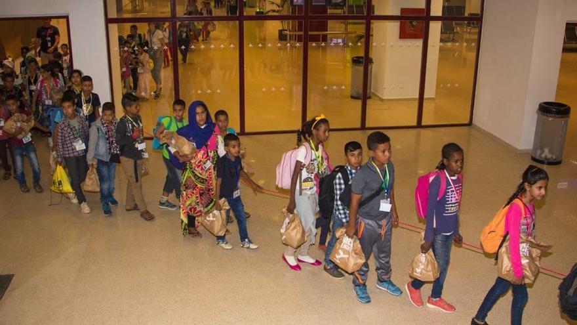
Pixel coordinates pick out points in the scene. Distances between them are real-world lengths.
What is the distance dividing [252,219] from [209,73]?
446 centimetres

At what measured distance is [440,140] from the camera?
10.9 metres

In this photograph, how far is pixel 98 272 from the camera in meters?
6.04

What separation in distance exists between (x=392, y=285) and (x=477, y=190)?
333 cm

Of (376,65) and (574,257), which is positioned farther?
(376,65)

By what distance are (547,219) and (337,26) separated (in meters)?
5.31

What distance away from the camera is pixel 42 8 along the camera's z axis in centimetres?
948

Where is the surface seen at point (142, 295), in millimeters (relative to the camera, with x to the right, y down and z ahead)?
(-1421, 1296, 5625)

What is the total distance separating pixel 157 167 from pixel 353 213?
5.10m

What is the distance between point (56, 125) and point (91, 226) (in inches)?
51.0

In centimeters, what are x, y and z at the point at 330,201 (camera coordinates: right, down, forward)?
(39, 37, 541)

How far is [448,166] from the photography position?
4.80m

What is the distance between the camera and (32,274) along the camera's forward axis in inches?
236

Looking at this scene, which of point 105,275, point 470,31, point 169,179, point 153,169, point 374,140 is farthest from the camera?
point 470,31

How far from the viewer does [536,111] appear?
990 cm

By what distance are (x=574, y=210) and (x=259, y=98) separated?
5.95 m

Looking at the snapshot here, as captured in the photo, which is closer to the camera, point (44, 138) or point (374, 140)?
point (374, 140)

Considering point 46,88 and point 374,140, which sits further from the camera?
point 46,88

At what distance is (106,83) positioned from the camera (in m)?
10.1

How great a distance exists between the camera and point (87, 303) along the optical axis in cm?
550

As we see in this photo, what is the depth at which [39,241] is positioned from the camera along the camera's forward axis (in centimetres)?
671

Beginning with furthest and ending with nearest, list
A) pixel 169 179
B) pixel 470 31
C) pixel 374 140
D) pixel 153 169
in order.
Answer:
pixel 470 31
pixel 153 169
pixel 169 179
pixel 374 140

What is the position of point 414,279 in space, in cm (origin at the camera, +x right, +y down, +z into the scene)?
(121, 112, 554)
